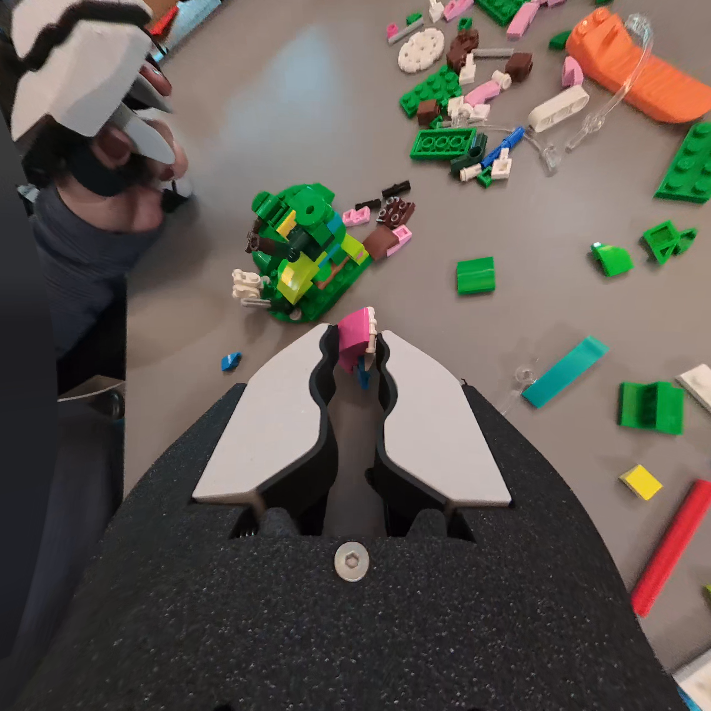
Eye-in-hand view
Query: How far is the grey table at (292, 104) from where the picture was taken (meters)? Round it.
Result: It's roughly 0.23 meters from the lens.
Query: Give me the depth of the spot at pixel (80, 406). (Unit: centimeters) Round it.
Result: I'd say 32 centimeters.
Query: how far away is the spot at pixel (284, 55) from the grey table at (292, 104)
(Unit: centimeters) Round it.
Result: Just about 6 centimeters.
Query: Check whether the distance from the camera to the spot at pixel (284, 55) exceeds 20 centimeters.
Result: yes
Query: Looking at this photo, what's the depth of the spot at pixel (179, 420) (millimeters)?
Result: The depth is 199 millimeters.
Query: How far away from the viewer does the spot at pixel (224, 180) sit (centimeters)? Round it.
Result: Looks like 24 centimeters.
